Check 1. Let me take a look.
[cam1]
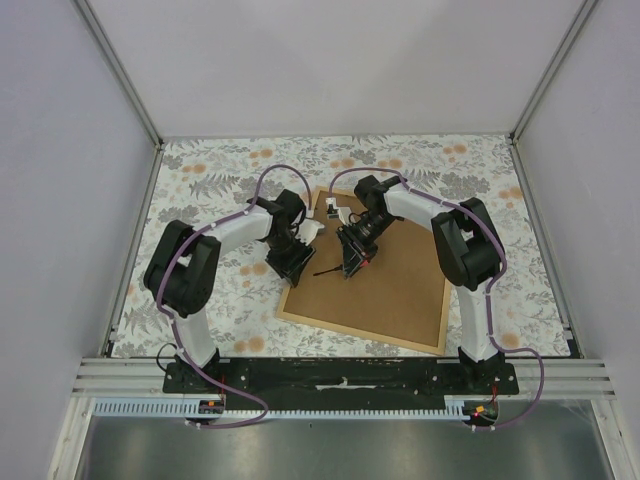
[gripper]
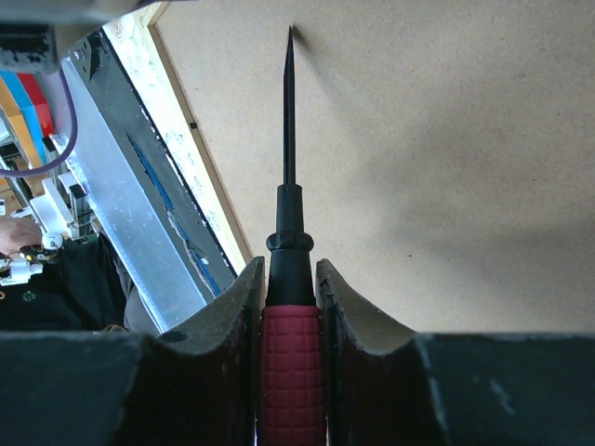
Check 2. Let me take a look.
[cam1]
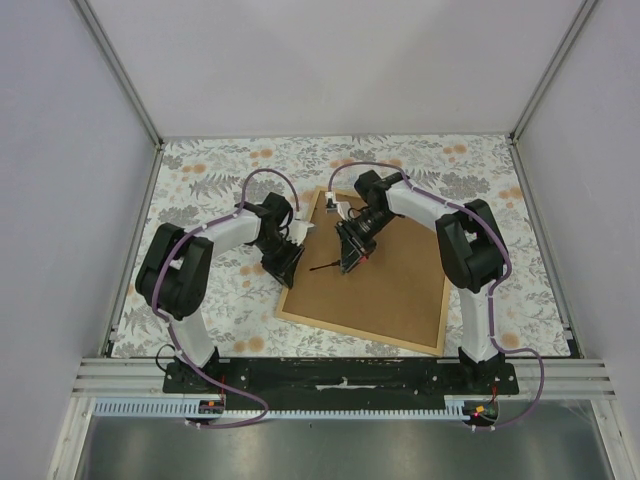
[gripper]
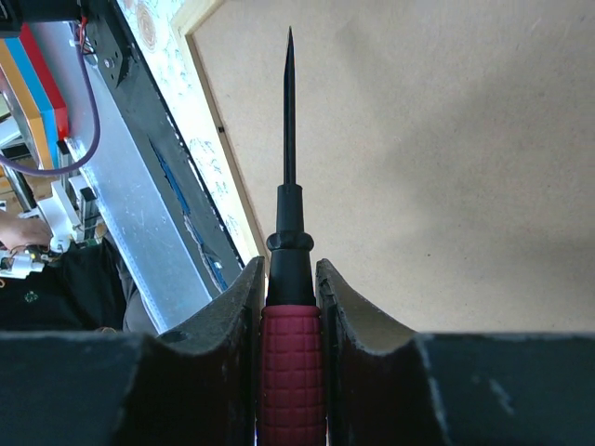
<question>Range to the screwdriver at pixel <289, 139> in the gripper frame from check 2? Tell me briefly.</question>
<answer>I'd say 13.6 cm.</answer>
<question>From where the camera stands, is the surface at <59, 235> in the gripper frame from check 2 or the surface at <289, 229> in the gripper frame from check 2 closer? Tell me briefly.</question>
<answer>The surface at <289, 229> in the gripper frame from check 2 is nearer.</answer>
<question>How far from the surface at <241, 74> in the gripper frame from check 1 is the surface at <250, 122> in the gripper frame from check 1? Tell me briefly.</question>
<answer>That's roughly 2.5 cm.</answer>
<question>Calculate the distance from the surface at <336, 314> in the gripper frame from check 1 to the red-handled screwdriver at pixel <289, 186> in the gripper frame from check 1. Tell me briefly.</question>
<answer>Straight line: 5.4 cm.</answer>
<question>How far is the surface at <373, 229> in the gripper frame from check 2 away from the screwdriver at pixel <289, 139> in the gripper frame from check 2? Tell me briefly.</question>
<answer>The distance is about 7.6 cm.</answer>
